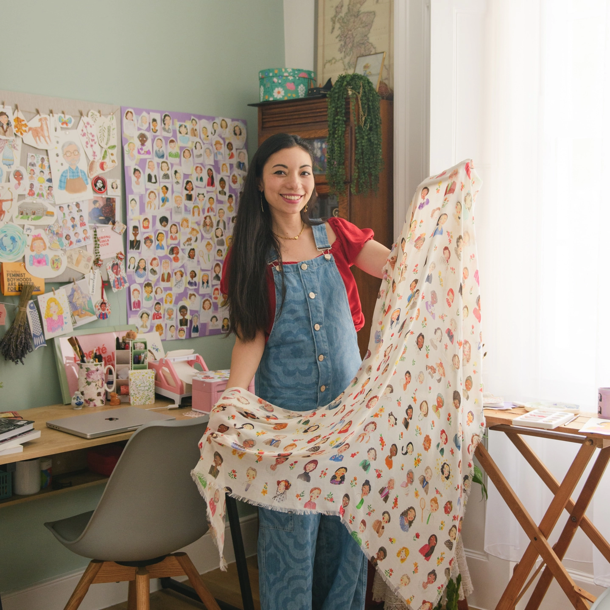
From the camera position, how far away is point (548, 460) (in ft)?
8.12

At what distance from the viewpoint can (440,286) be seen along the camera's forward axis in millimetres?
1812

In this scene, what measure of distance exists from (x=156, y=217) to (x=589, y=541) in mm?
2206

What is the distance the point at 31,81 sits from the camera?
255 cm

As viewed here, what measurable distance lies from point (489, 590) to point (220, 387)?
138 centimetres

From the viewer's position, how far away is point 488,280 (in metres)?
2.54

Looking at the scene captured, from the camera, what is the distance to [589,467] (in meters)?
2.41

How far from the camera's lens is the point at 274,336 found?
1940 mm

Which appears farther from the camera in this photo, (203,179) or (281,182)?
(203,179)

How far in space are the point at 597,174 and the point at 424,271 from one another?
0.96m

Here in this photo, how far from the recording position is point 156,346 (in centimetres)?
295

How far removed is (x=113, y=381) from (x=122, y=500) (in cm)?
79

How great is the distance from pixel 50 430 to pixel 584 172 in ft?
6.81

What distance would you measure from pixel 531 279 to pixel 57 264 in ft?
6.04

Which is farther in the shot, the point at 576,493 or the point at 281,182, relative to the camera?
the point at 576,493

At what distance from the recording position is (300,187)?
197cm

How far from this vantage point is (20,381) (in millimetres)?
2547

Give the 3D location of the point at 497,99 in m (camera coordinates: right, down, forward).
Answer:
(0.73, -0.78, 2.50)

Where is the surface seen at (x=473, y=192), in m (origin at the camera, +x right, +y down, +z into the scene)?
(0.48, -0.32, 1.86)

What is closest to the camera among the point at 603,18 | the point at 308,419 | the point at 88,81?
the point at 308,419

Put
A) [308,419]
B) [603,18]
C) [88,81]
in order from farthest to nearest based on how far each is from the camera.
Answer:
[88,81] → [603,18] → [308,419]

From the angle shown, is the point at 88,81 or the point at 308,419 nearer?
the point at 308,419

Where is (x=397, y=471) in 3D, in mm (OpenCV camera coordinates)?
(246, 441, 1743)
